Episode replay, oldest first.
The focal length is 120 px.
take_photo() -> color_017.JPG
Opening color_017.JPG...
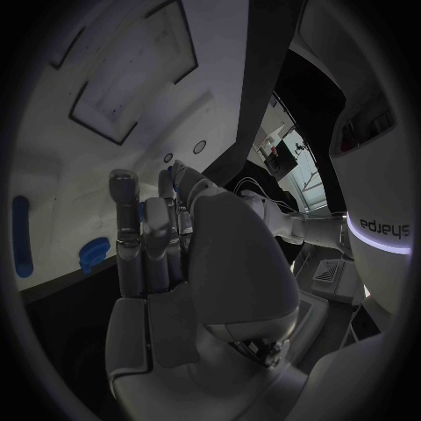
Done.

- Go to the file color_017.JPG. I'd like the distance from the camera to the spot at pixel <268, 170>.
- 148 centimetres
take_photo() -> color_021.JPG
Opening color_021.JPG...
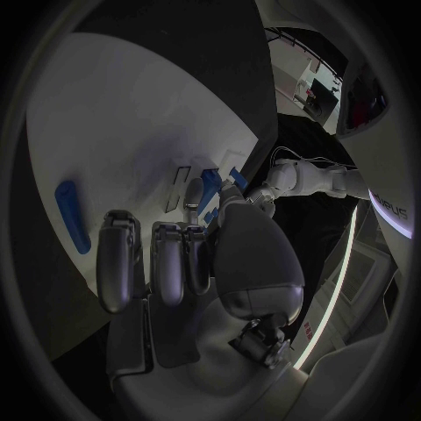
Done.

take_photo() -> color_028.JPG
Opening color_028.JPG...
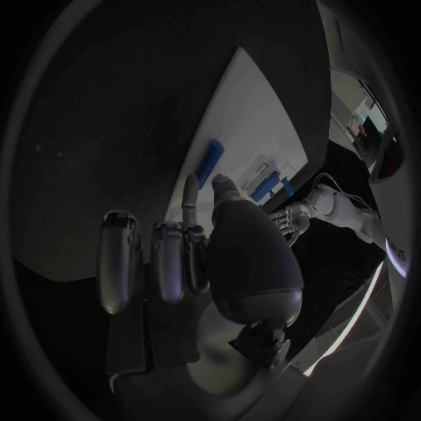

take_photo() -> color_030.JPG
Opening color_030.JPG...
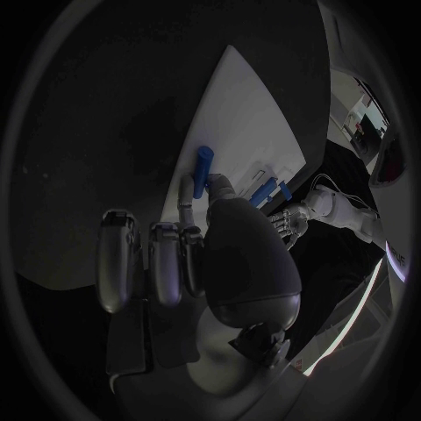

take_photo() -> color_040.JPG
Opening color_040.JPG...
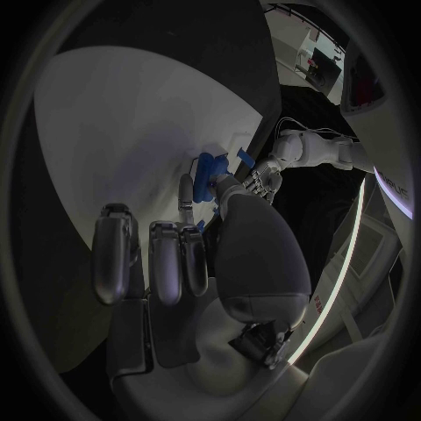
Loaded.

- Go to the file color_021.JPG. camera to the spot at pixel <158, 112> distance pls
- 7 centimetres
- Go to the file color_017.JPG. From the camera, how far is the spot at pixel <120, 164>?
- 9 centimetres
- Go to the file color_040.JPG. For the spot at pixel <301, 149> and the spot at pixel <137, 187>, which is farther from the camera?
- the spot at pixel <301, 149>
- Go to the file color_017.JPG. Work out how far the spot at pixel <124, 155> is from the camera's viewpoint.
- 9 centimetres
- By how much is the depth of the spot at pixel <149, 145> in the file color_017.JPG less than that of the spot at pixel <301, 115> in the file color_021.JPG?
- 87 centimetres
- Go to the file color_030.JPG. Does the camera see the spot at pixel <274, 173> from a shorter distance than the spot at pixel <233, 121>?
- no
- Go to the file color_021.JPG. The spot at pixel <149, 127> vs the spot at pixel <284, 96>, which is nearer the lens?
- the spot at pixel <149, 127>
